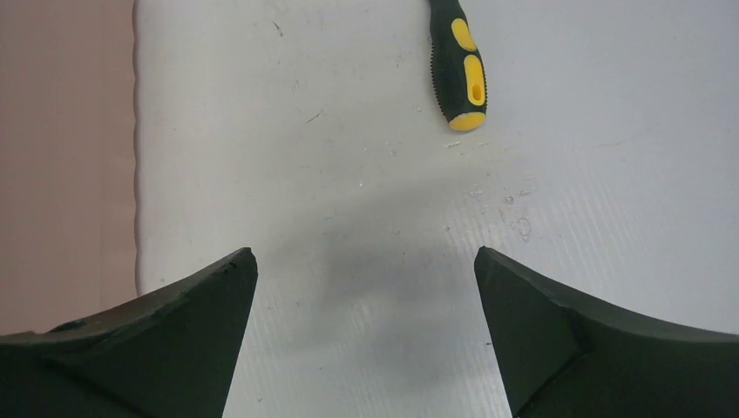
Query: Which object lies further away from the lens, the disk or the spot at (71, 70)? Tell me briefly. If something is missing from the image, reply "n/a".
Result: n/a
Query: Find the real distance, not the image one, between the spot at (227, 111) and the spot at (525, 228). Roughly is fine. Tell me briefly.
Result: The distance from the spot at (227, 111) to the spot at (525, 228) is 0.21 metres.
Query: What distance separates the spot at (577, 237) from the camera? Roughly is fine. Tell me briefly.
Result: In camera coordinates, the spot at (577, 237) has a depth of 0.22 metres.
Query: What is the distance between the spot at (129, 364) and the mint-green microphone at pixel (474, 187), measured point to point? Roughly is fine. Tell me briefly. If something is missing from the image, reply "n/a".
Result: n/a
